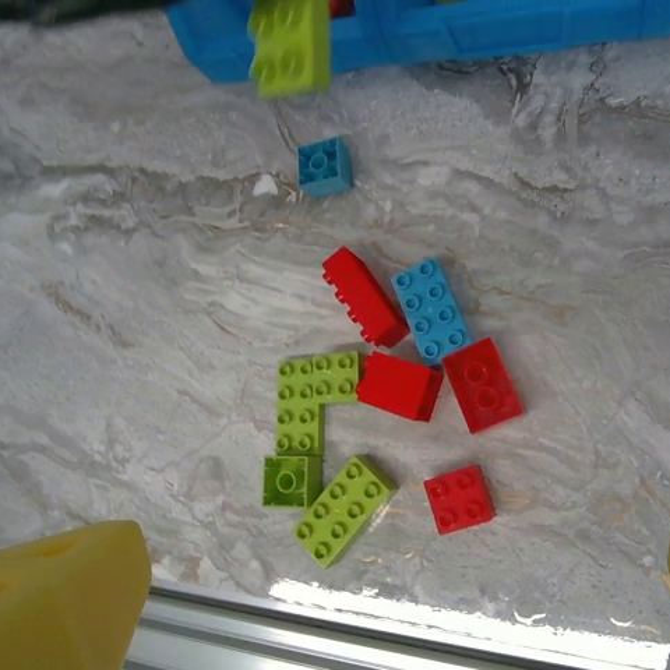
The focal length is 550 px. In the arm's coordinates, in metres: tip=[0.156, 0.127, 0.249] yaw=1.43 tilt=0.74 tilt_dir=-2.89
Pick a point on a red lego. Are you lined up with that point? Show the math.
Red lego: pixel (374, 313)
Where the gripper would land if it went straight down: (548, 485)
Error right in the picture ≈ -0.090 m
Error up in the picture ≈ 0.103 m
Picture right, in the arm's axes = (cos(yaw), sin(yaw)) = (cos(1.43), sin(1.43)) = (0.140, 0.990)
Picture up, in the arm's axes = (-sin(yaw), cos(yaw)) = (-0.990, 0.140)
Move = error right · picture right + error up · picture up = -0.090 · (0.140, 0.990) + 0.103 · (-0.990, 0.140) = (-0.115, -0.075) m
Target = tip + move = (0.156, 0.127) + (-0.115, -0.075) = (0.041, 0.052) m
Distance to move = √((-0.115)² + (-0.075)²) = 0.137 m
Lined up (within 0.02 m)? 0.137 ≥ 0.02, so no
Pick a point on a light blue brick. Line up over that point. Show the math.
Light blue brick: pixel (438, 328)
Where the gripper would land if it went straight down: (548, 485)
Error right in the picture ≈ -0.055 m
Error up in the picture ≈ 0.093 m
Picture right, in the arm's axes = (cos(yaw), sin(yaw)) = (cos(1.43), sin(1.43)) = (0.140, 0.990)
Picture up, in the arm's axes = (-sin(yaw), cos(yaw)) = (-0.990, 0.140)
Move = error right · picture right + error up · picture up = -0.055 · (0.140, 0.990) + 0.093 · (-0.990, 0.140) = (-0.100, -0.041) m
Target = tip + move = (0.156, 0.127) + (-0.100, -0.041) = (0.056, 0.086) m
Distance to move = √((-0.100)² + (-0.041)²) = 0.108 m
Lined up before moving (within 0.02 m)? 0.108 ≥ 0.02, so no
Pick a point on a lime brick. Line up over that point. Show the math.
Lime brick: pixel (327, 529)
Where the gripper would land if it went straight down: (548, 485)
Error right in the picture ≈ -0.129 m
Error up in the picture ≈ -0.023 m
Picture right, in the arm's axes = (cos(yaw), sin(yaw)) = (cos(1.43), sin(1.43)) = (0.140, 0.990)
Picture up, in the arm's axes = (-sin(yaw), cos(yaw)) = (-0.990, 0.140)
Move = error right · picture right + error up · picture up = -0.129 · (0.140, 0.990) + (-0.023) · (-0.990, 0.140) = (0.005, -0.131) m
Target = tip + move = (0.156, 0.127) + (0.005, -0.131) = (0.161, -0.004) m
Distance to move = √(0.005² + (-0.131)²) = 0.131 m
Lined up before moving (within 0.02 m)? 0.131 ≥ 0.02, so no
